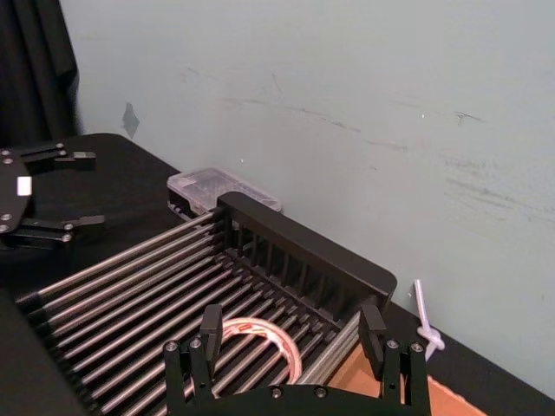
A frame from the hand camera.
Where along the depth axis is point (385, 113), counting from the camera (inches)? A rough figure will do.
14 inches.
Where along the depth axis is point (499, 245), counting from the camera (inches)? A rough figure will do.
12 inches.
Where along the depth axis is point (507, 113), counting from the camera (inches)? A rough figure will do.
11 inches.
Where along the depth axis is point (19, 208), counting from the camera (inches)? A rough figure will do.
10 inches.
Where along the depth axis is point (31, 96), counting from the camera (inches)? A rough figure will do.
31 inches.
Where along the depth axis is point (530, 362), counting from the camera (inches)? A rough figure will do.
13 inches.
